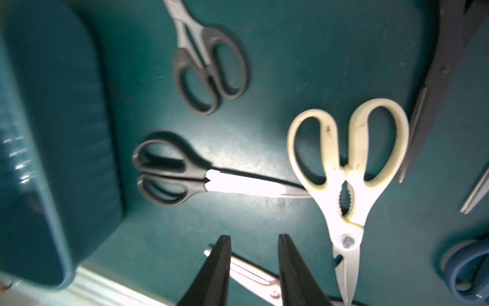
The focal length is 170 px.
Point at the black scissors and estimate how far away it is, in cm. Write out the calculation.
Position in the image: (207, 36)
Edge pixels: (174, 59), (239, 49)
Apparent size = √((239 − 174)² + (59 − 49)²) = 66 px
Real size ≈ 5.3 cm
Depth = focal length × real size ÷ apparent size = 170 × 5.3 ÷ 66 = 13.7 cm
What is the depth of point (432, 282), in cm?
15.7
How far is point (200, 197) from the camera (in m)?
0.178
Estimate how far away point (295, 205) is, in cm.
16.0
